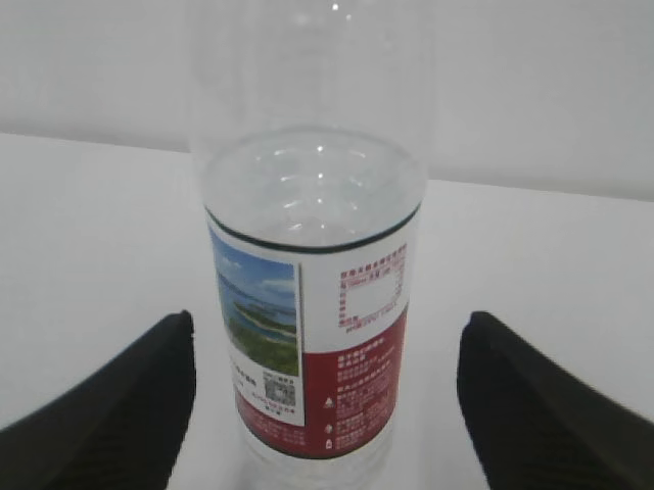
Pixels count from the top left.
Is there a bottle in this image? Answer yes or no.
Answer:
yes
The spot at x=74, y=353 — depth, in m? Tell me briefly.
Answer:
Estimated at 0.252 m.
